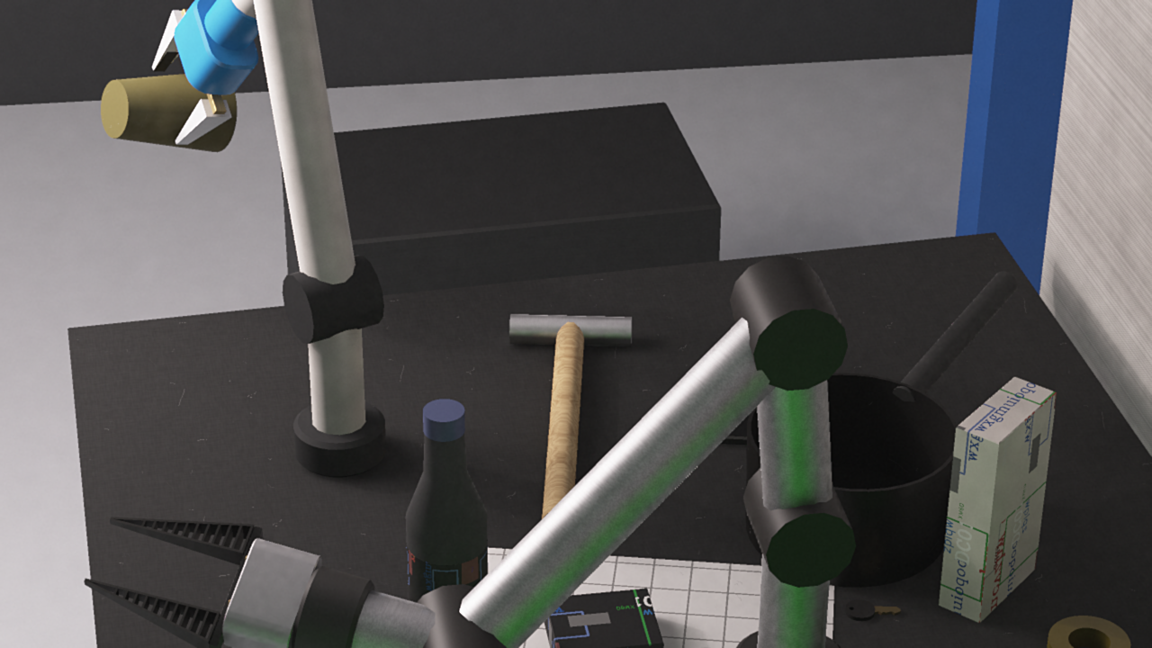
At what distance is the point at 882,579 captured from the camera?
210.5 cm

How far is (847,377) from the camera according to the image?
2.20 m

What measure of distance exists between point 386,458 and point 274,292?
64.46 inches

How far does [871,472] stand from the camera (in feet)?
7.33

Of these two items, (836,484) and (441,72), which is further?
(441,72)

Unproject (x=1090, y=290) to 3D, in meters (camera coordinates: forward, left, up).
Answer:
(2.523, -0.490, 0.032)

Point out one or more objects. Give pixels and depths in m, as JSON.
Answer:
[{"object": "box", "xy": [996, 498], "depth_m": 2.011}, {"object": "key", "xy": [868, 610], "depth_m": 2.076}]

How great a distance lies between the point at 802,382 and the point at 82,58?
2.75 m

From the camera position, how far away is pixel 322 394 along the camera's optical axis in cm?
220.7

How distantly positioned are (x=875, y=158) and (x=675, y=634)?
226.4cm

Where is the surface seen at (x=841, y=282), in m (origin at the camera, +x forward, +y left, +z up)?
(2.511, -0.252, 0.040)

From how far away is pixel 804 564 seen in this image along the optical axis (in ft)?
6.18

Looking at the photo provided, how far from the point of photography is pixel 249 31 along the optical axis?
2295 millimetres

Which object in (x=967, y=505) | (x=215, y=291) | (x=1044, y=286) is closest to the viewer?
(x=967, y=505)

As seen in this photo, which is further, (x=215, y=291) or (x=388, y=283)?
(x=215, y=291)

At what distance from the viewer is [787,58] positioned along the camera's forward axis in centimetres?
450.8

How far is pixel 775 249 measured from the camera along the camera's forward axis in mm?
3977

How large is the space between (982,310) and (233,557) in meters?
0.74
